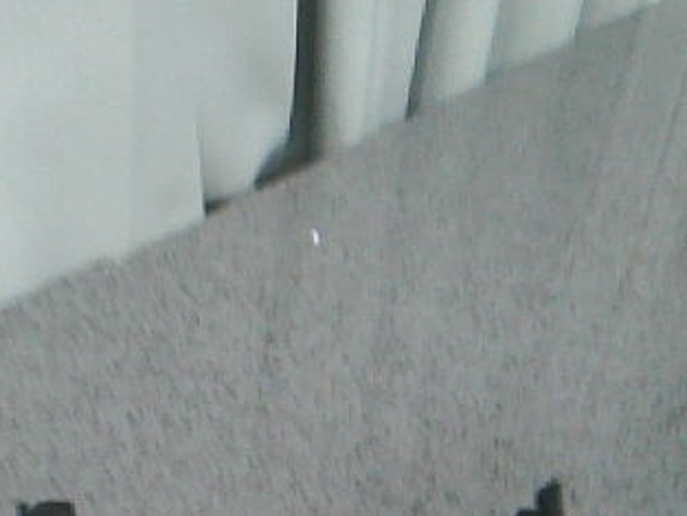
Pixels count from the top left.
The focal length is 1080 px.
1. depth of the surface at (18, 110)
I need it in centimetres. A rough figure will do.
38 centimetres
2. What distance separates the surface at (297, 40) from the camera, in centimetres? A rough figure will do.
55 centimetres
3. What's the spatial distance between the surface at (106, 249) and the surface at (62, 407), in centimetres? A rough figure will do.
9 centimetres
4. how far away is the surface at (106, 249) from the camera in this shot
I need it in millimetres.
441 millimetres
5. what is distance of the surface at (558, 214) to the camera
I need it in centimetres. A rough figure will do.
54 centimetres
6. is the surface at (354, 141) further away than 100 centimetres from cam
no
